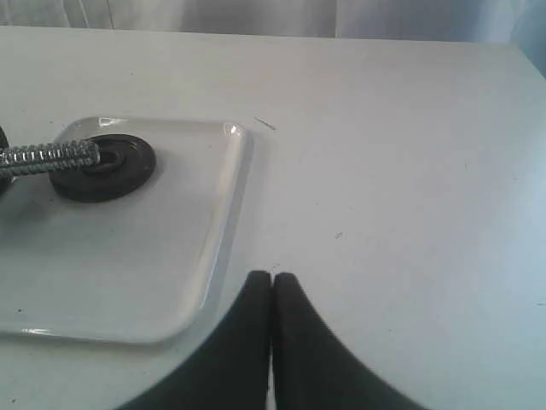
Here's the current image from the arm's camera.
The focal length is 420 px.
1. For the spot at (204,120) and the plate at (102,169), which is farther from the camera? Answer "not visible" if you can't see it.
spot at (204,120)
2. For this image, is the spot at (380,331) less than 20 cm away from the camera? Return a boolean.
False
